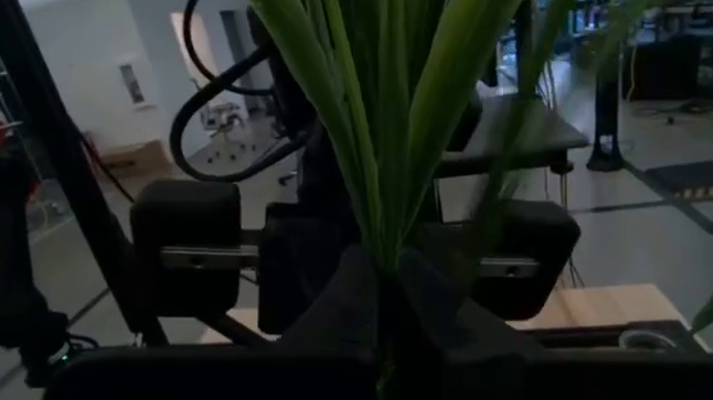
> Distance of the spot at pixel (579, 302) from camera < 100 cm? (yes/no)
yes
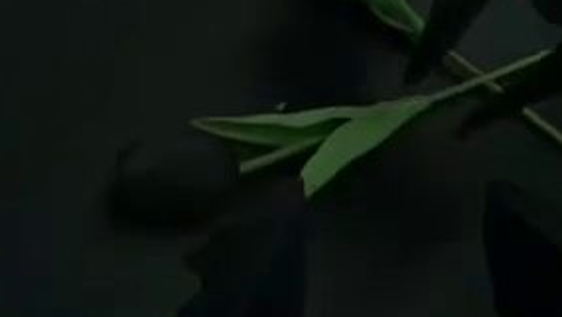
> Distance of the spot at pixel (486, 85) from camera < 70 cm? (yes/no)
yes
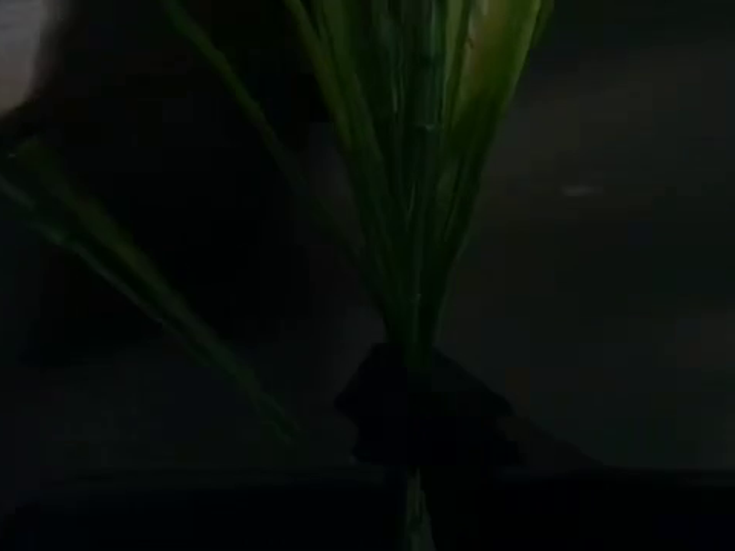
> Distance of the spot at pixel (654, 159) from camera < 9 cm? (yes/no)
no
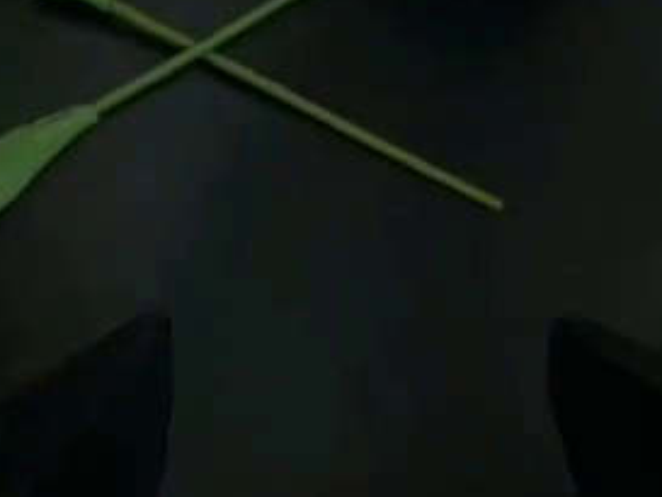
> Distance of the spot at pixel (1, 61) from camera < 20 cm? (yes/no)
no
